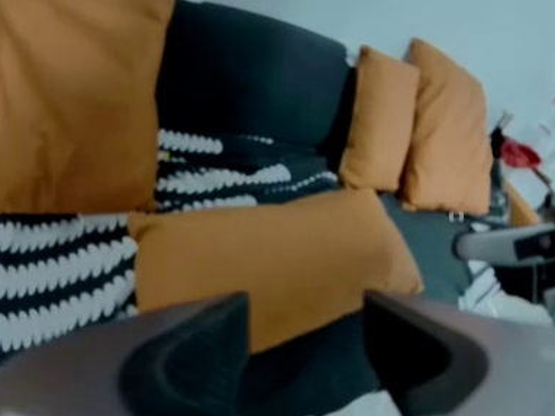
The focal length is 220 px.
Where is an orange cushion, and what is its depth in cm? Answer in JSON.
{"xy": [303, 258], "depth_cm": 22.7}
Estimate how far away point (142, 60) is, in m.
0.220
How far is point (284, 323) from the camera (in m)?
0.187
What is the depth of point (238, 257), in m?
0.203
